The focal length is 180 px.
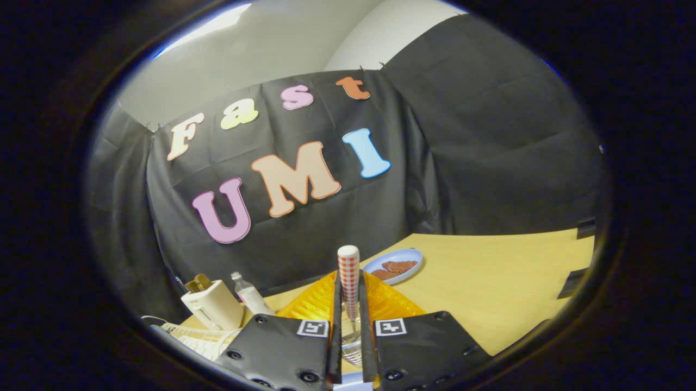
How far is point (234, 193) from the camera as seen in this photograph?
72.2cm

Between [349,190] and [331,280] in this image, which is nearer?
[331,280]

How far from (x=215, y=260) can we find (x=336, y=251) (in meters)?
0.641

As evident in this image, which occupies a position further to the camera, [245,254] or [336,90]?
[336,90]

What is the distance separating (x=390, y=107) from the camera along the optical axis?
3.143ft

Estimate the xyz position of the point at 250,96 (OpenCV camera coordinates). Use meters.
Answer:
(-0.615, -0.749, 0.766)

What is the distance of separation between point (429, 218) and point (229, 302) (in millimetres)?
1015

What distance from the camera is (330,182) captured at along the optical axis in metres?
0.851

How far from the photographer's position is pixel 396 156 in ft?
3.042

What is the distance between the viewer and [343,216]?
0.846 meters

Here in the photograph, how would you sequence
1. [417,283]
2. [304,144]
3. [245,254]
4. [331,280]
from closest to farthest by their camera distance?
[331,280] → [417,283] → [245,254] → [304,144]

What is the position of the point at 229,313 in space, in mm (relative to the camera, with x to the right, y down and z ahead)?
(-354, 367, 318)

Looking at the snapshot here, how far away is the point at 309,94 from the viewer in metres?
0.870

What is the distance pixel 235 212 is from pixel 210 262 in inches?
13.78

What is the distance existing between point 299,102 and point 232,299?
1145 mm

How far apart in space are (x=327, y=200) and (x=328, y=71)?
1008mm

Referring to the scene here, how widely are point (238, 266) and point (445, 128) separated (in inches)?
54.02

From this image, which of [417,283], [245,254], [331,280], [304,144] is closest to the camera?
[331,280]

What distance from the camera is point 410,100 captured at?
92.3 cm

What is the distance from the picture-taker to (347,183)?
0.873 m

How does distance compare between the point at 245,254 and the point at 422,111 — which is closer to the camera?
the point at 245,254

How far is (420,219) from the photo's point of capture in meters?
0.915

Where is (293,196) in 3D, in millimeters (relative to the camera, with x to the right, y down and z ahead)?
(-271, -35, 801)
